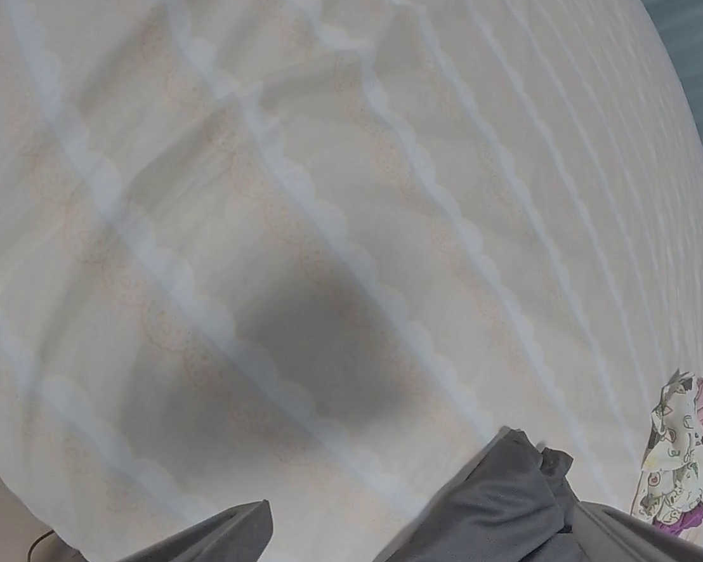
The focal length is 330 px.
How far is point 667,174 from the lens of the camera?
422 mm

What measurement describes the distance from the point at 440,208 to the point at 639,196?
14.59 inches

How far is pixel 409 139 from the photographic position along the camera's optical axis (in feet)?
0.678

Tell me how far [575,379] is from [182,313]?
0.320 m

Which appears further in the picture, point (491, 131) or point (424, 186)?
point (491, 131)

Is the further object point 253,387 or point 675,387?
point 675,387

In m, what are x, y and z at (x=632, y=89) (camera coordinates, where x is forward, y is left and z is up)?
(0.395, -0.433, 0.348)

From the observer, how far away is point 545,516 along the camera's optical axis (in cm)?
17.7

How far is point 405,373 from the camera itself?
0.623ft

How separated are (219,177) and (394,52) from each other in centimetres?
14.6

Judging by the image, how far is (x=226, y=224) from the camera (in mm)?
160

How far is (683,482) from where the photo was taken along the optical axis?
0.932ft

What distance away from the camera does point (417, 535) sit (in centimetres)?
16.7

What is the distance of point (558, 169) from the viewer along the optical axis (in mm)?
270

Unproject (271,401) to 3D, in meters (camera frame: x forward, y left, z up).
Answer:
(0.158, 0.042, -0.058)

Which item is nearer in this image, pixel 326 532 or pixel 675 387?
pixel 326 532

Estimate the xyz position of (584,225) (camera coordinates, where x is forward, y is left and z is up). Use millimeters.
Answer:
(280, -226, 66)

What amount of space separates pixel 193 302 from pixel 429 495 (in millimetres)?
184

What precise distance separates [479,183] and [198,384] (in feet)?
0.713

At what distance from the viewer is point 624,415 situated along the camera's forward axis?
0.298 metres

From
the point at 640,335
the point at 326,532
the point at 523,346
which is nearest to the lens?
the point at 326,532

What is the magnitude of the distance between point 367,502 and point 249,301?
0.133m

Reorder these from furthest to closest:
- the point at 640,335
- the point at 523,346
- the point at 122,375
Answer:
1. the point at 640,335
2. the point at 523,346
3. the point at 122,375
